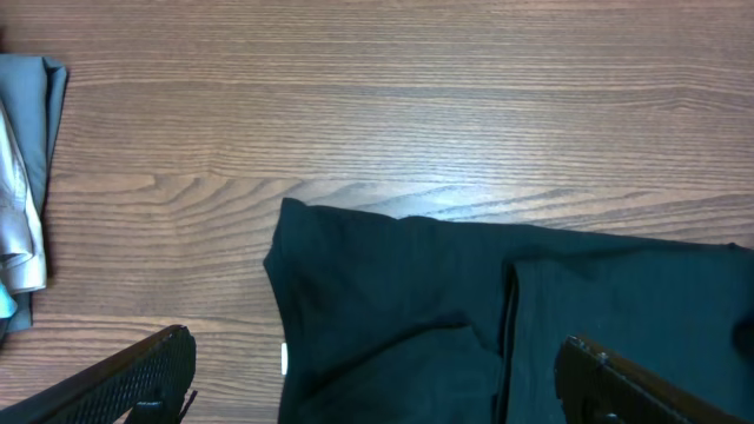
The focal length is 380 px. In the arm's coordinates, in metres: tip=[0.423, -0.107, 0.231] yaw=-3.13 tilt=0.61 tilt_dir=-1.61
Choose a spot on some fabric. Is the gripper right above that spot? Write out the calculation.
Fabric: at (432, 306)
Going straight down, the gripper lands at: (366, 295)
Offset right in the image ≈ 0.056 m
Offset up in the image ≈ -0.010 m
Image right, in the arm's axes = (cos(yaw), sin(yaw)) = (cos(-3.13), sin(-3.13)) = (-1.000, -0.012)
Image up, in the arm's axes = (-sin(yaw), cos(yaw)) = (0.012, -1.000)
Move = offset right · image right + offset up · image up = 0.056 · (-1.000, -0.012) + (-0.010) · (0.012, -1.000) = (-0.056, 0.009) m
New position = tip + move = (0.423, -0.107) + (-0.056, 0.009) = (0.367, -0.098) m
Length of the move = √((-0.056)² + 0.009²) = 0.057 m
Lined up (within 0.02 m)? 0.057 ≥ 0.02, so no
